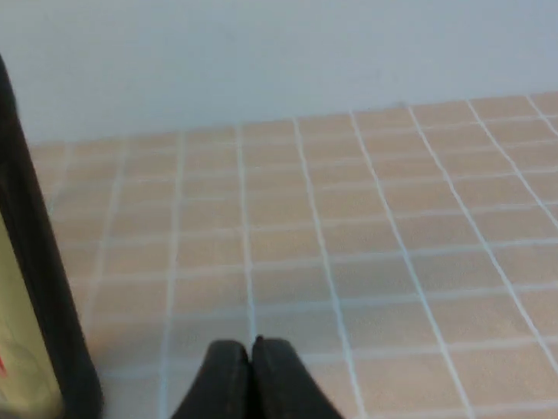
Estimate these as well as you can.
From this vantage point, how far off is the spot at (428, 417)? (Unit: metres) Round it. 0.32 m
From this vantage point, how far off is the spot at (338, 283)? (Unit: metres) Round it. 0.41 m
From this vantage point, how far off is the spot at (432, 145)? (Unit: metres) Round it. 0.53 m
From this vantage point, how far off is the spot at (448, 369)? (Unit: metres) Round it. 0.35 m
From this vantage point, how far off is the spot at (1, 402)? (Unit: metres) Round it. 0.29 m
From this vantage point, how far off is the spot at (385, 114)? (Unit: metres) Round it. 0.58 m
